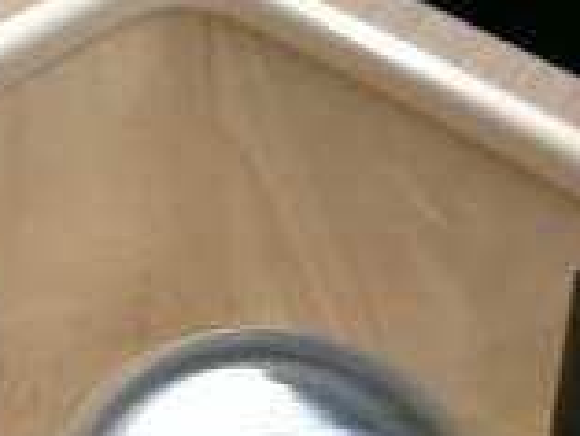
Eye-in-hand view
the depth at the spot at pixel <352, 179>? 19.7 cm.
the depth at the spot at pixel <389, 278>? 20.9 cm.
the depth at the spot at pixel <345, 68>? 18.0 cm.
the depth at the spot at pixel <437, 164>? 18.2 cm.
